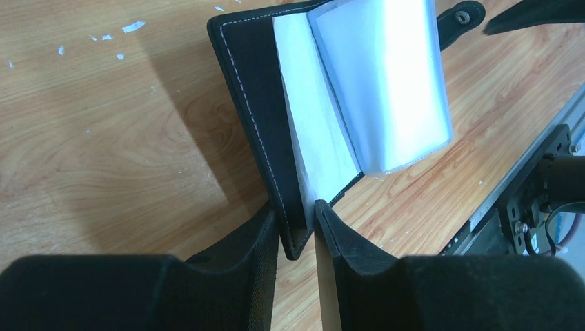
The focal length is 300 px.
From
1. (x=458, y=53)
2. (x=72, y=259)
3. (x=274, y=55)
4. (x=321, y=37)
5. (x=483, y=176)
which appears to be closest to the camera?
(x=72, y=259)

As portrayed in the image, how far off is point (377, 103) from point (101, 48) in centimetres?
12.4

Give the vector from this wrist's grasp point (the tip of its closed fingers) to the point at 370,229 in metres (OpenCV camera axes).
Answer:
(0.048, 0.021, 0.044)

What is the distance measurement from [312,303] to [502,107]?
0.27 metres

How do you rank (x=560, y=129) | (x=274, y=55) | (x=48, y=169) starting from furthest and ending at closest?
(x=560, y=129) > (x=274, y=55) > (x=48, y=169)

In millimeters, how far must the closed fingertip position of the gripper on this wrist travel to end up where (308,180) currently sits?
16

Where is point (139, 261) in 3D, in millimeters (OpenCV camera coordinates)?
(-18, 11, 34)

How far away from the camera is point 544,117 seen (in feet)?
1.17

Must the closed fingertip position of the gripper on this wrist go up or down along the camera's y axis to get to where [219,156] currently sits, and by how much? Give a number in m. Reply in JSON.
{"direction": "up", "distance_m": 0.024}

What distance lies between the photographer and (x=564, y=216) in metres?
0.39

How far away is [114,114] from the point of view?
114mm

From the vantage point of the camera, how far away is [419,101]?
0.16 metres

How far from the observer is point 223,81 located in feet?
0.45

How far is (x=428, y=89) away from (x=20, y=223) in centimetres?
18.3

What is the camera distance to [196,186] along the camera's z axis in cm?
13.2

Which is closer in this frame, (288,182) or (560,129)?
(288,182)

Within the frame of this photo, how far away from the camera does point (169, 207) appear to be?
12.6 cm

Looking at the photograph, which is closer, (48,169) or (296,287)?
(48,169)

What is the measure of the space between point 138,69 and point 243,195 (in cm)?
6.9

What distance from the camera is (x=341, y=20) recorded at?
14.3 centimetres

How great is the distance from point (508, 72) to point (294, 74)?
27.7 centimetres

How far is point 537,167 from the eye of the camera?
32.5 centimetres

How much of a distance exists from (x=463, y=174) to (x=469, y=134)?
36mm

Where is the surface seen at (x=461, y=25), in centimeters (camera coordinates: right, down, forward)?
(9.9, -8.7, 17.8)

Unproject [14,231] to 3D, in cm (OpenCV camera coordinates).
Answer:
(-9.5, 2.1, 9.9)

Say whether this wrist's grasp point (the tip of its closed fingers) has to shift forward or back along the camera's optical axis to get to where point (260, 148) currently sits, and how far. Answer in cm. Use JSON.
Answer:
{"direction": "back", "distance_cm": 3.1}

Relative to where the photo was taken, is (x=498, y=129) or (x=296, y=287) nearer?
(x=296, y=287)
